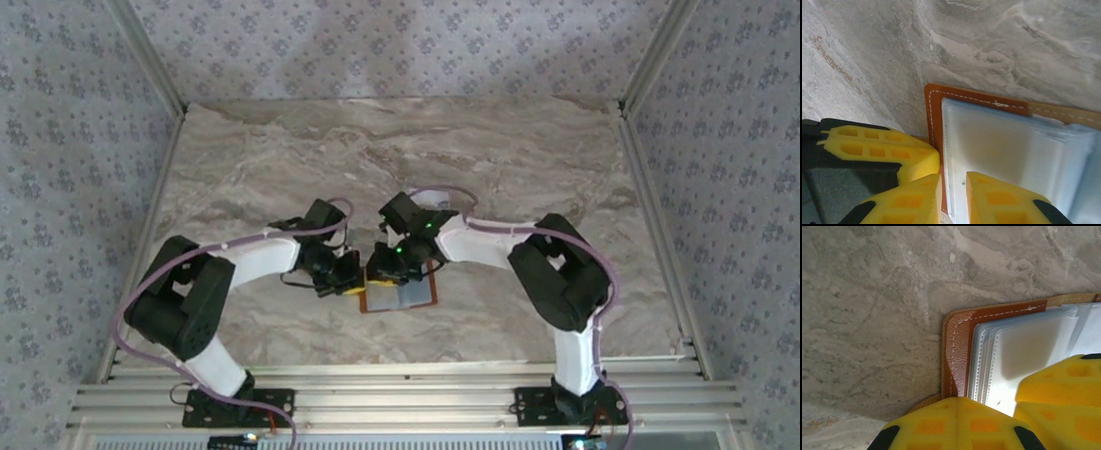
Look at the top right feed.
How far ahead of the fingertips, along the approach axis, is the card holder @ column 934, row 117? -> 1.1 in
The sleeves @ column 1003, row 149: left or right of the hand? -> right
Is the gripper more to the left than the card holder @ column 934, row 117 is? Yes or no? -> no
